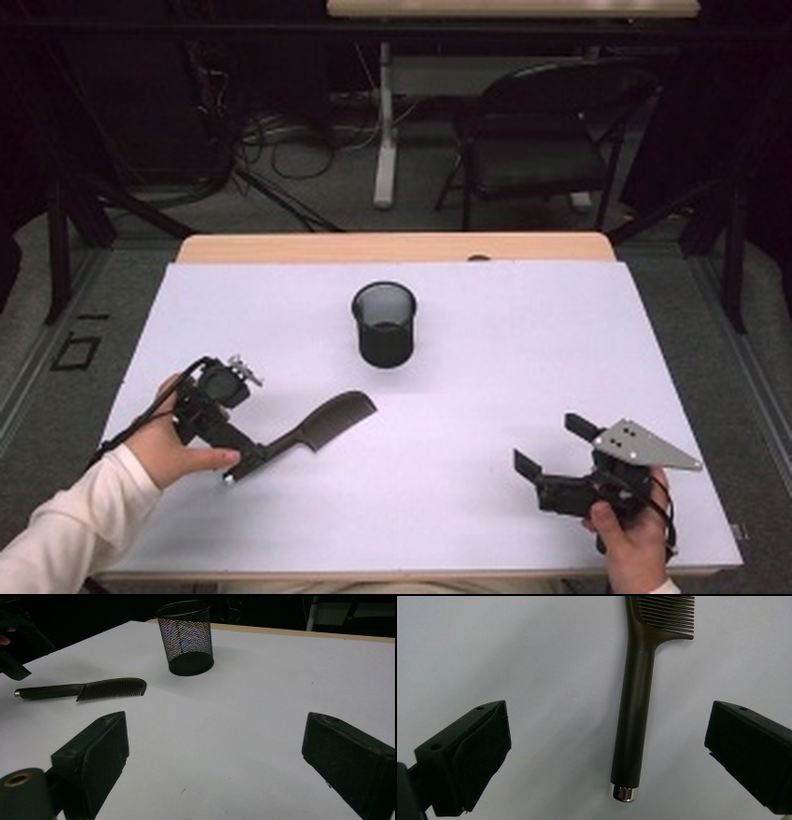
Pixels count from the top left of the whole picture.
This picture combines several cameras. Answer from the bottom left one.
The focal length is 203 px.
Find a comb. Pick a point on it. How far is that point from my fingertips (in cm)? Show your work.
Where the fingertips would meet: pixel (213, 719), depth ≈ 11.2 cm
Comb: pixel (88, 690), depth ≈ 33.0 cm
Ahead = object depth − fingertip depth = 33.0 − 11.2 = 21.8 cm
Right of the fingertips ≈ -18.7 cm
Down from the fingertips ≈ -3.4 cm
Total distance = √(ahead² + right² + down²) = √(21.8² + (-18.7)² + (-3.4)²) = 28.9 cm
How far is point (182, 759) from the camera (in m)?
0.211
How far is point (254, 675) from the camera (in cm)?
31.5
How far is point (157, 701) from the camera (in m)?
0.297
